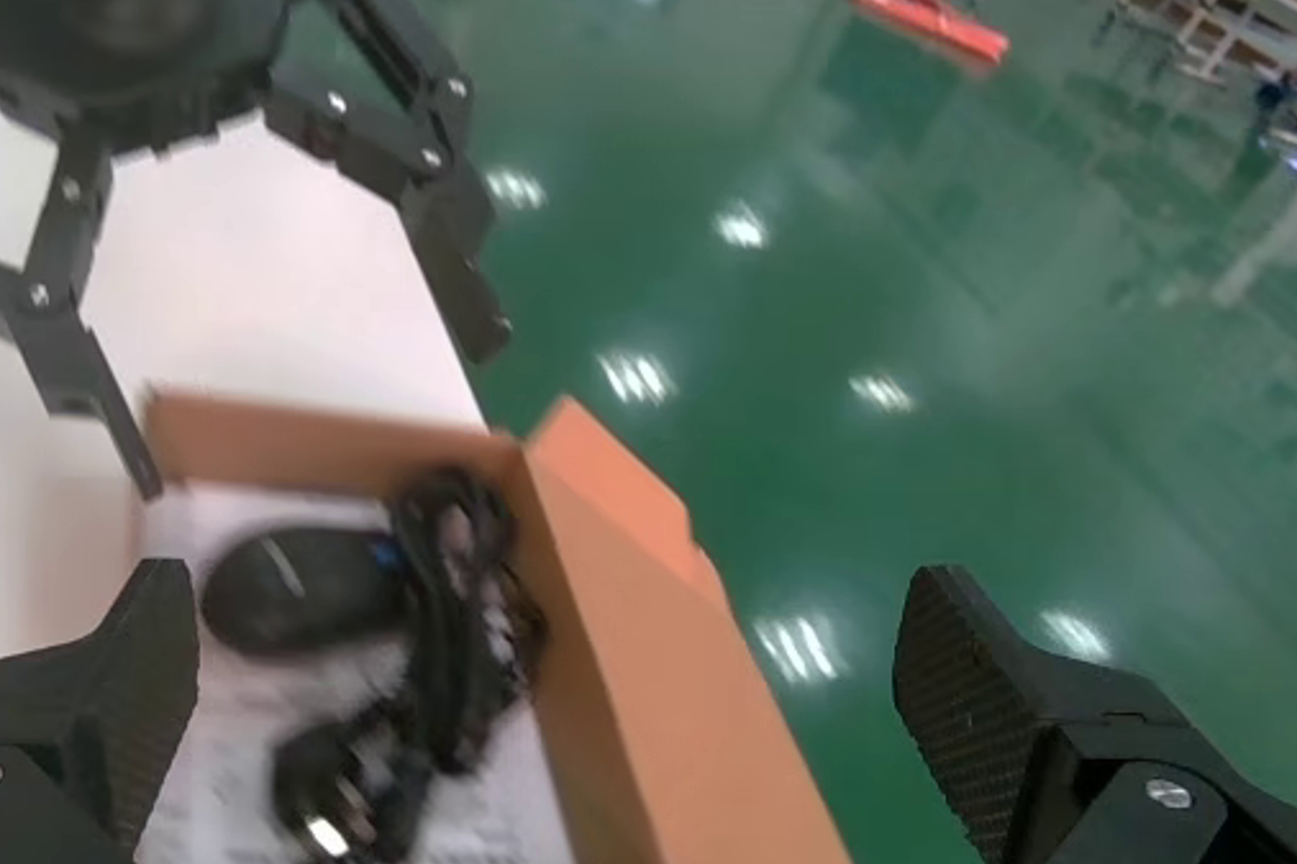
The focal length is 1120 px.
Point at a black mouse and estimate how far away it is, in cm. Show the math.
Location: (301, 593)
Edges: (297, 530), (306, 653)
Apparent size = sqrt((306 - 297)^2 + (653 - 530)^2) = 123 px
Physical size ≈ 5.2 cm
Depth = focal length * physical size / apparent size = 1120 * 5.2 / 123 = 47.3 cm
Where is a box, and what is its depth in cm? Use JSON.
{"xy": [680, 837], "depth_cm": 41.0}
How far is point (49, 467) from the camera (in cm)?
48.7
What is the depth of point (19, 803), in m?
0.095
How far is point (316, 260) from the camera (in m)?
0.648
